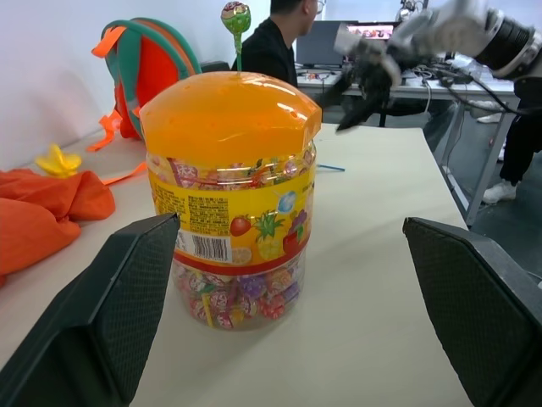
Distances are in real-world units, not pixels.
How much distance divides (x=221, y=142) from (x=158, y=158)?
0.05m

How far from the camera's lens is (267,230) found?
9.48 inches

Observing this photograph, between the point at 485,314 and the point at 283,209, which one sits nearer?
the point at 485,314

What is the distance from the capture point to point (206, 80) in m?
0.24

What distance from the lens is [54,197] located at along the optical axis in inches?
16.28

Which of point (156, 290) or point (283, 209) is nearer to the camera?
point (156, 290)

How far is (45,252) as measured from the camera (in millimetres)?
383

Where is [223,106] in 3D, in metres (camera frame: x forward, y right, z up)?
(0.210, -0.030, 0.062)

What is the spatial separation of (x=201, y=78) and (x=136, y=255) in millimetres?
201

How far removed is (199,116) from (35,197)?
318 millimetres

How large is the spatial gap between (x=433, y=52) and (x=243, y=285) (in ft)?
1.13

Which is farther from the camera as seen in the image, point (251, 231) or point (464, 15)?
point (464, 15)

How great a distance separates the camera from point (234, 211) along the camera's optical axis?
0.743 ft

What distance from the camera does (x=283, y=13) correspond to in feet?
4.25

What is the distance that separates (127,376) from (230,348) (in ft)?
0.78

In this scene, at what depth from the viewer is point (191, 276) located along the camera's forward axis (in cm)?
26.5

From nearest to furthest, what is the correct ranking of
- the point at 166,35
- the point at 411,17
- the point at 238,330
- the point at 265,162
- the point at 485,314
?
the point at 485,314 < the point at 265,162 < the point at 238,330 < the point at 411,17 < the point at 166,35

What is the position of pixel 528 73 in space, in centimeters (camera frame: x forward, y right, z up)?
(38.5, 30.3, 15.3)

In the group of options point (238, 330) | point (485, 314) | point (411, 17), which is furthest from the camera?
point (411, 17)

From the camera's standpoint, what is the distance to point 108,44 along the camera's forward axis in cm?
56.6

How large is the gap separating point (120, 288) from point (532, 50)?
19.13 inches

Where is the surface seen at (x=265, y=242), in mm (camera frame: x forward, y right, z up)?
(246, -3, -28)

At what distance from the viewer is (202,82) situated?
23.3cm
